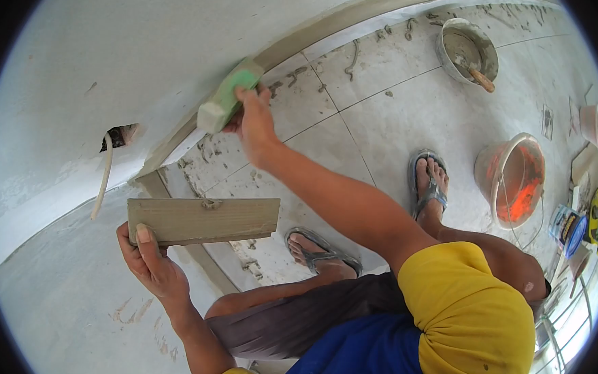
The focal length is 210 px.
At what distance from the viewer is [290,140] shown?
0.541 m

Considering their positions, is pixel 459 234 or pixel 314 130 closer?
pixel 459 234

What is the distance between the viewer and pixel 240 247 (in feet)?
2.313

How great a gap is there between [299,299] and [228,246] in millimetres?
426

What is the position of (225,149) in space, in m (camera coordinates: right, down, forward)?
(-0.218, -0.112, 0.591)

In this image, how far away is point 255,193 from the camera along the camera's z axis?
61.6cm

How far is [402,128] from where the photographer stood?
470 millimetres

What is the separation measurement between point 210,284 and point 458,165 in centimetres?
81.3

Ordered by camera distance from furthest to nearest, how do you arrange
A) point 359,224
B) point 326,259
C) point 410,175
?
point 326,259 → point 410,175 → point 359,224

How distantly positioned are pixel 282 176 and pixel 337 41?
36.6cm

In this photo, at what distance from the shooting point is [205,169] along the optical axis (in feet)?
2.070

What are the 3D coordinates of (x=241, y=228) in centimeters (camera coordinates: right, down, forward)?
(-7.5, 5.3, 26.1)

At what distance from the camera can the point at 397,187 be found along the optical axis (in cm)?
52.1

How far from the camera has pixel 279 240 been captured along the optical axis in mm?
652

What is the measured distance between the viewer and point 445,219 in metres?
0.529

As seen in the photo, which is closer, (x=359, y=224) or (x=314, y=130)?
(x=359, y=224)

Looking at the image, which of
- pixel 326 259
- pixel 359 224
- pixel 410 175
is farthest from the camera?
pixel 326 259

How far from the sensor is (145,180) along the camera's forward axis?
0.497 metres

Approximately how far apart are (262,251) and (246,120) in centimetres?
52.3

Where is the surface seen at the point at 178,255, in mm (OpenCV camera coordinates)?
(-349, 196, 510)

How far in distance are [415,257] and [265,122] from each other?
0.255 meters

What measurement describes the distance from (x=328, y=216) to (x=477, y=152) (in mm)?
509

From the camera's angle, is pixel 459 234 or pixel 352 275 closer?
pixel 459 234
